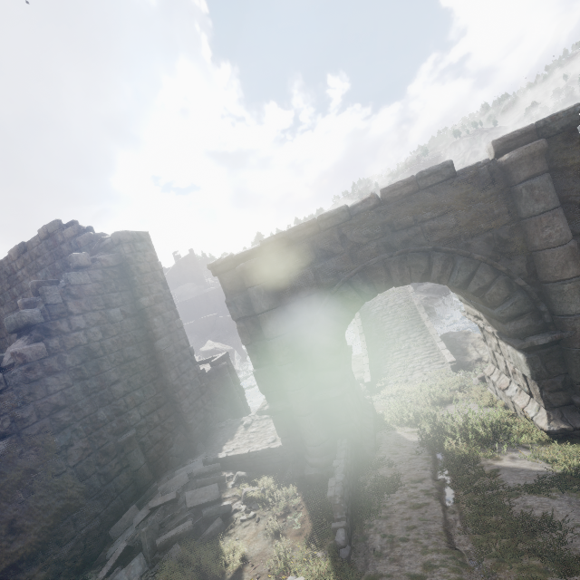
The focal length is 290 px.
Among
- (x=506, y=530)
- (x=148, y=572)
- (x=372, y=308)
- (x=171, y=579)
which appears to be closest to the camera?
(x=506, y=530)

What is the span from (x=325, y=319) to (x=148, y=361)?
5974mm

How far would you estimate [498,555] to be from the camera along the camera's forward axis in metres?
3.58

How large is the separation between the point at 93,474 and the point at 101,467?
240 mm

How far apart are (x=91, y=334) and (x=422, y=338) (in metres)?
15.3

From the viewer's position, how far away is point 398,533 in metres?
4.32

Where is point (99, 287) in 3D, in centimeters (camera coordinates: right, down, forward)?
(-548, -7, 833)

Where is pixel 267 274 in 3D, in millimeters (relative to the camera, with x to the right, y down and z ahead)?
(-513, -366, 6699)

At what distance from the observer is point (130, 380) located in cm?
831

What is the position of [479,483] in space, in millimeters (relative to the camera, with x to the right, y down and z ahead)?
(3189, 3250, 4871)

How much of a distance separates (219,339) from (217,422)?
107 ft

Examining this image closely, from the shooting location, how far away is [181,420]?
9.35 metres

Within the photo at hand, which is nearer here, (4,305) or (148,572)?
(148,572)

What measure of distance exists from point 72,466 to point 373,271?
7.93 m

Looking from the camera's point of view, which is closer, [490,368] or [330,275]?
[330,275]

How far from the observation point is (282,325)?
658 centimetres

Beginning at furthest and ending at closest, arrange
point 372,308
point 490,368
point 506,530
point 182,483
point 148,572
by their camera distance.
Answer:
point 372,308 → point 490,368 → point 182,483 → point 148,572 → point 506,530

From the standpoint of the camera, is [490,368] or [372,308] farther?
[372,308]

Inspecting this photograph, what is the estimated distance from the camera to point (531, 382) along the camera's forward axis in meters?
5.98

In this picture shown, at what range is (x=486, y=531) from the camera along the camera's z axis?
3.93 metres

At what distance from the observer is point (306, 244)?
6.43m

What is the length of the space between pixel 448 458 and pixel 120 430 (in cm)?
782

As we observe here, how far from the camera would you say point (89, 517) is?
6.37 metres
